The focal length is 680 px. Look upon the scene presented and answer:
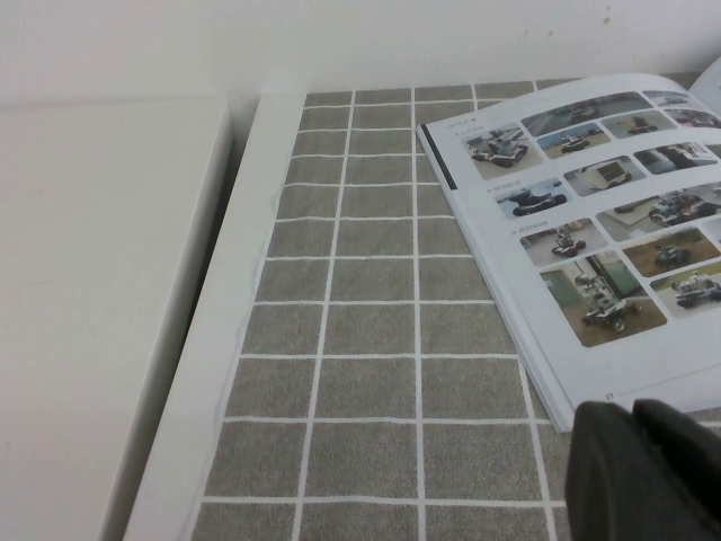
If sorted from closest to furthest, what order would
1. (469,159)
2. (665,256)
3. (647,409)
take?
(647,409), (665,256), (469,159)

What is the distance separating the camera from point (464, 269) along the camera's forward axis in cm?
38.1

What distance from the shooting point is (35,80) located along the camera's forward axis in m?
0.572

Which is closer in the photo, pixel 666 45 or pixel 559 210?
pixel 559 210

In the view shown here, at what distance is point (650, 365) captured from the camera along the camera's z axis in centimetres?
31.0

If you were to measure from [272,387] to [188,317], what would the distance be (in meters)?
0.093

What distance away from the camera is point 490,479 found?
278 mm

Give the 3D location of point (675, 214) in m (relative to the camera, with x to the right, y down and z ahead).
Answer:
(0.176, -0.036, 0.378)

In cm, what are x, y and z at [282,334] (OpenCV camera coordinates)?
(-3.9, 2.9, 35.2)

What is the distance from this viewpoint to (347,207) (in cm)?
43.9

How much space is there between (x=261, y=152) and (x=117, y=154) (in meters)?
0.111

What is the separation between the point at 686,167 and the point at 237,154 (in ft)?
1.112

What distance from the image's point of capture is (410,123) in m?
0.522

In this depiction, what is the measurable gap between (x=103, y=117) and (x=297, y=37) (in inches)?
6.93

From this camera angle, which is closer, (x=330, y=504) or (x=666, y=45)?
(x=330, y=504)

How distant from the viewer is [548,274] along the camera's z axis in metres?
0.366

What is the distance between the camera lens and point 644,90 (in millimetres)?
493

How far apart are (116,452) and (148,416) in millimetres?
27

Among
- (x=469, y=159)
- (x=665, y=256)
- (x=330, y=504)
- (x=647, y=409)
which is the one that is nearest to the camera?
(x=647, y=409)

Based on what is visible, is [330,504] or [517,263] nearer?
[330,504]

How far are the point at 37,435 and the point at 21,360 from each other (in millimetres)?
56

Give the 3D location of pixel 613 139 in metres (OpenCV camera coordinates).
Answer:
(0.168, -0.092, 0.448)

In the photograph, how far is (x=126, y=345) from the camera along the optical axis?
0.357 meters
